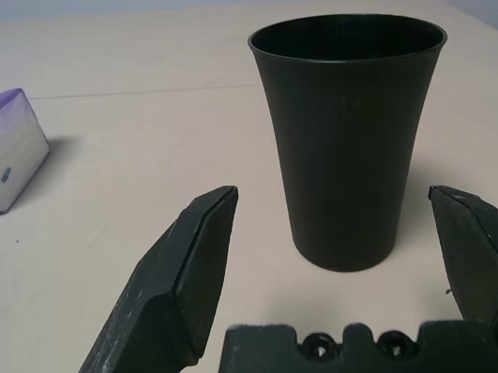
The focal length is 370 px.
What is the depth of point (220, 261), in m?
0.109
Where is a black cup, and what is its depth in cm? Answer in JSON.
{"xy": [353, 179], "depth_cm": 16.8}
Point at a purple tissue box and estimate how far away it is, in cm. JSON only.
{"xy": [23, 143], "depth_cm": 28.7}
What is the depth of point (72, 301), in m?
0.202
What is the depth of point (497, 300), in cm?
8.1
